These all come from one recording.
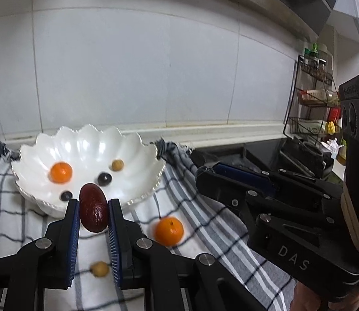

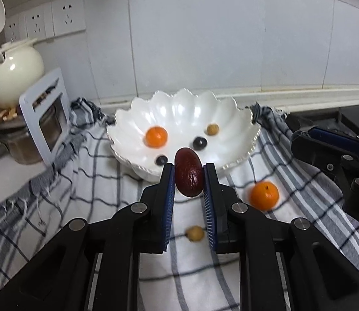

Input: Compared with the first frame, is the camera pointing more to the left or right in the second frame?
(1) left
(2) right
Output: 1
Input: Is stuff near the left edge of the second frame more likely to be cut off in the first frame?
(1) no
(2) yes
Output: 2
